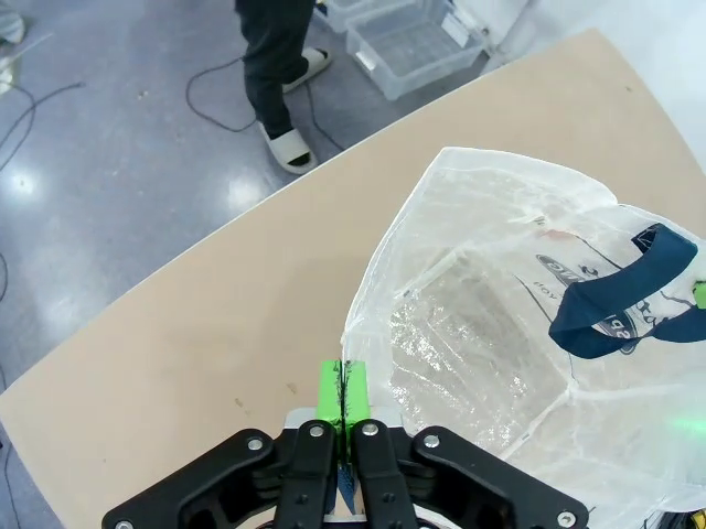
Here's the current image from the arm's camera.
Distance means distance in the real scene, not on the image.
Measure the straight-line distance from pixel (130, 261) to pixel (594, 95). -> approximately 137.9 cm
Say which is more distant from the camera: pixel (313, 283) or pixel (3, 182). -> pixel (3, 182)
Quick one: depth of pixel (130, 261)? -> approximately 124.2 cm
